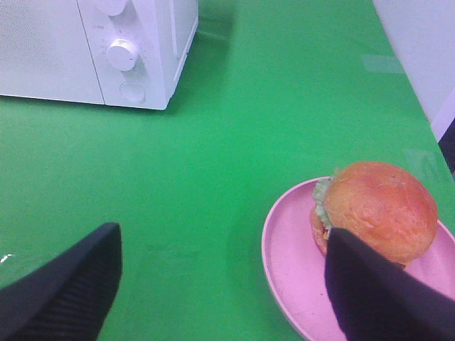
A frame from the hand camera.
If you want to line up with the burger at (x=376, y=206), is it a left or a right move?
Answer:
right
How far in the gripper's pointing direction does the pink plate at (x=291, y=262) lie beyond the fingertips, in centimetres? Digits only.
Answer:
20.4
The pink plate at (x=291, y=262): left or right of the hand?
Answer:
right
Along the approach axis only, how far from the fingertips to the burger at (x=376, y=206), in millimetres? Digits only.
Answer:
166
